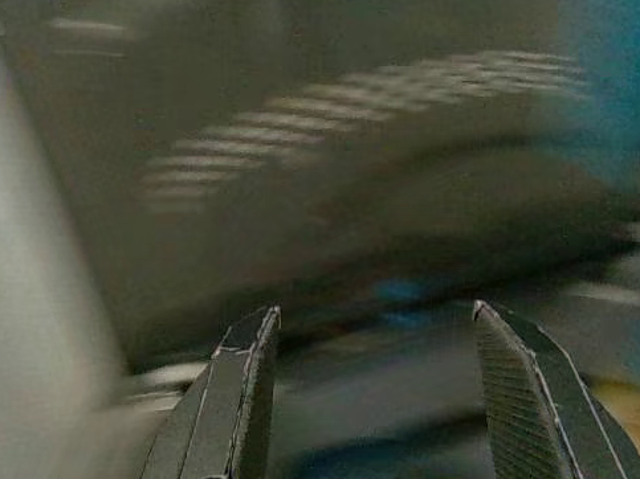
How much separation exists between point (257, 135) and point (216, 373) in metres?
0.283

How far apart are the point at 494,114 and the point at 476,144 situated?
22 mm

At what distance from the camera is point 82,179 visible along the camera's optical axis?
0.345 m

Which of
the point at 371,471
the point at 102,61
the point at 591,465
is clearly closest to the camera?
the point at 591,465

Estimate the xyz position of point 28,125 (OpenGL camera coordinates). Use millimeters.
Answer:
(-192, 75, -348)

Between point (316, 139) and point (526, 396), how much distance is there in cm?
29.0

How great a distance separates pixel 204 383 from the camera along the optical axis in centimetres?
8.2

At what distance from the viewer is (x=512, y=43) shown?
1.135ft

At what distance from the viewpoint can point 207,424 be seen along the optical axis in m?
0.075

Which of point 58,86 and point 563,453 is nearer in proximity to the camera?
point 563,453

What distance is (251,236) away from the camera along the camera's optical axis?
36.5cm

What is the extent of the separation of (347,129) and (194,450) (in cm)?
30.4

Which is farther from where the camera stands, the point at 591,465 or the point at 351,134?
the point at 351,134

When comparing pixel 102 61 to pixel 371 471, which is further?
pixel 371 471

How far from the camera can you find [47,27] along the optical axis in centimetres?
32.8

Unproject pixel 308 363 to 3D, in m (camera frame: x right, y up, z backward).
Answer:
(-0.009, -0.087, -0.376)

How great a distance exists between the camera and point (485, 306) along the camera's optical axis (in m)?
0.106

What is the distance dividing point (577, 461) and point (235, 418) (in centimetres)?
4.6

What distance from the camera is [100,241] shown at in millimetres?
352

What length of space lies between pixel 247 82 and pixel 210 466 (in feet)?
0.998

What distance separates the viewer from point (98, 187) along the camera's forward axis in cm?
34.6

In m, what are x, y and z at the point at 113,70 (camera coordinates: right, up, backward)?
(-0.129, 0.105, -0.333)

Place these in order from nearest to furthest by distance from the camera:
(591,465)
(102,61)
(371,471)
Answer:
(591,465)
(102,61)
(371,471)
